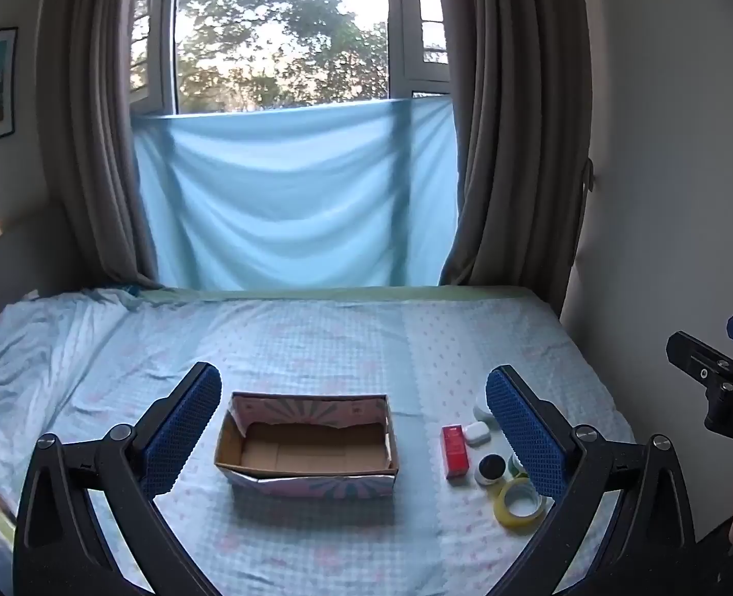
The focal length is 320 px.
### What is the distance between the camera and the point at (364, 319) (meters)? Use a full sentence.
The depth of the point at (364, 319) is 0.941 meters.

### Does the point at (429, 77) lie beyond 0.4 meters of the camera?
Yes

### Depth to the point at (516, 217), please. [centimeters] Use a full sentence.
The point at (516, 217) appears at a camera distance of 95.2 centimeters.

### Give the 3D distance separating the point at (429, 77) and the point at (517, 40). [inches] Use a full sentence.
As the crow flies, the point at (429, 77) to the point at (517, 40) is 14.2 inches.

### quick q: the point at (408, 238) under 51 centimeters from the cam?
No

